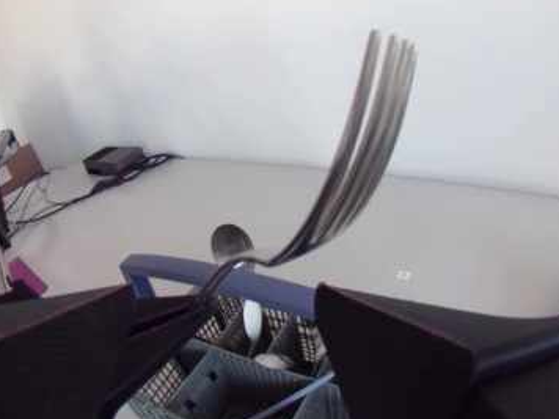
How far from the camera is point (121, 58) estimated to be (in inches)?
38.23

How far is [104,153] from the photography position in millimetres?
1144

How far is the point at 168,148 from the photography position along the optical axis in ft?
3.57

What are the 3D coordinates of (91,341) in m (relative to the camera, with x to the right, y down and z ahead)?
(-0.043, 0.032, 0.072)

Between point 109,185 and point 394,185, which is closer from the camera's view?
point 394,185

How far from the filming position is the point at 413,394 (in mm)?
60

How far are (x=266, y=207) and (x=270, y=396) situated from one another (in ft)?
1.49

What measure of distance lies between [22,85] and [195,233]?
165.4 cm

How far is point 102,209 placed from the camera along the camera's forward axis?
0.87m

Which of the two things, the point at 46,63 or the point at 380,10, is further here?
the point at 46,63

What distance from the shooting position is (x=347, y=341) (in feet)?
0.29

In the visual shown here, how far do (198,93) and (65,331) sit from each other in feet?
2.98

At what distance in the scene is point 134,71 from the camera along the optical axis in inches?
38.12

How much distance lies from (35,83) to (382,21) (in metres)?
1.67

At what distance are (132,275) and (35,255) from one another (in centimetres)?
67.8

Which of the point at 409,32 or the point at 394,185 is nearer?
the point at 409,32

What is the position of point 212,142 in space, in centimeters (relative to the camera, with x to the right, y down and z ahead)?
(-18.2, -18.7, 96.2)

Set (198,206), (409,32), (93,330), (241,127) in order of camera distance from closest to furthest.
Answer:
(93,330) → (409,32) → (198,206) → (241,127)

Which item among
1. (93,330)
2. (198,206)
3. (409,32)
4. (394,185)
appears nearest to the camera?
(93,330)

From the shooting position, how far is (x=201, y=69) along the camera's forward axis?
0.84 m

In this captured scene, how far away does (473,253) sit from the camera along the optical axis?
0.47 meters

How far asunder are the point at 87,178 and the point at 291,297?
117.4cm

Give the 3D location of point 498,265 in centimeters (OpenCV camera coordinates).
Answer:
(31.8, 8.1, 44.0)
